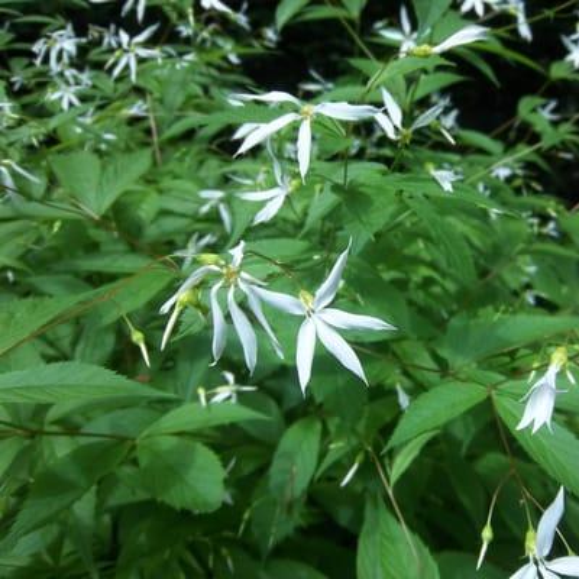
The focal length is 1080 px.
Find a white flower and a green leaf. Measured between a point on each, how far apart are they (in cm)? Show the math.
White flower: pixel (323, 323), depth: about 28.4 cm
Green leaf: pixel (559, 455), depth: about 29.2 cm
Difference across the image: about 7.3 cm
Depth difference = 29.2 - 28.4 = 0.8 cm
Total distance = sqrt(difference across the image^2 + depth difference^2) = sqrt(7.3^2 + 0.8^2) = 7.3 cm
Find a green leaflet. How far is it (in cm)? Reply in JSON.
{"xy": [200, 419], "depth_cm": 31.9}
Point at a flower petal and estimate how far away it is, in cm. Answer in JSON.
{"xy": [243, 330], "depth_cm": 27.9}
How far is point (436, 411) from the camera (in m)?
0.30
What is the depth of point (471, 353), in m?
0.34
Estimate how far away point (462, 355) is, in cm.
34.3
